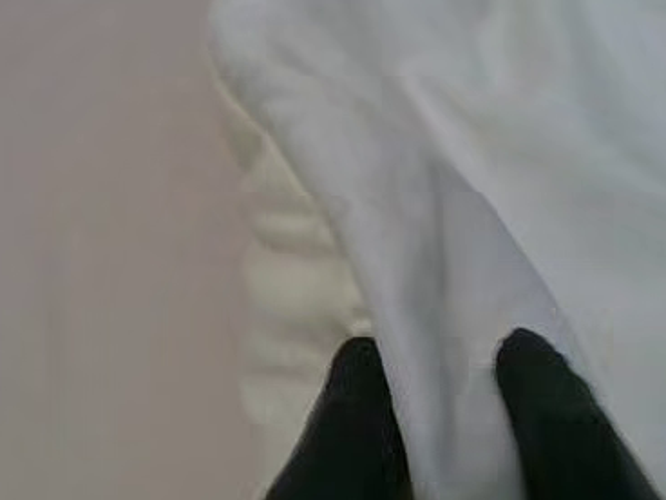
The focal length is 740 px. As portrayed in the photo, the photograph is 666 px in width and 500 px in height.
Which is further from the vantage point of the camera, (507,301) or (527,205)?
(527,205)

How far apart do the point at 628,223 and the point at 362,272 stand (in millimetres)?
65

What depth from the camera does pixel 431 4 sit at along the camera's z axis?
0.607 feet

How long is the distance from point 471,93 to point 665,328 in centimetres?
7.1

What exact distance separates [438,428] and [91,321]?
0.245 meters

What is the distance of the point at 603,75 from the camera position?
0.168 metres

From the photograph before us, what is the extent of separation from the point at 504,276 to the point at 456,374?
2.9 cm

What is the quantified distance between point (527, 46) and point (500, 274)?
87 millimetres

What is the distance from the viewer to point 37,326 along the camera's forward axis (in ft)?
1.007

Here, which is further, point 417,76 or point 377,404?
point 417,76

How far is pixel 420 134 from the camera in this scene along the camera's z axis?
148mm

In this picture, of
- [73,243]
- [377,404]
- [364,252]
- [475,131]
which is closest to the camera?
[377,404]

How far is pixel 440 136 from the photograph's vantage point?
0.499ft

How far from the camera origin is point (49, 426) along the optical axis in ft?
0.904

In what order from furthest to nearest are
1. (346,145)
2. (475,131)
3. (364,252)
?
1. (475,131)
2. (346,145)
3. (364,252)

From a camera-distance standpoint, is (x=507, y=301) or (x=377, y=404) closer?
(x=377, y=404)

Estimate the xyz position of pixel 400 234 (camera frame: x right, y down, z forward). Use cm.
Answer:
(1.0, -0.2, 10.7)

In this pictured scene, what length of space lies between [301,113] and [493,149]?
1.75 inches

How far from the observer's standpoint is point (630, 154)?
5.94 inches

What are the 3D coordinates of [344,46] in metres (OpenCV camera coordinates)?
(0.003, -0.044, 0.162)

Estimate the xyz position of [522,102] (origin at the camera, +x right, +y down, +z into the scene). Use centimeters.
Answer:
(4.2, -3.3, 16.4)

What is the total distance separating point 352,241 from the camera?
10.4 cm

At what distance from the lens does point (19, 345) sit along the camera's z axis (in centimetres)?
30.5
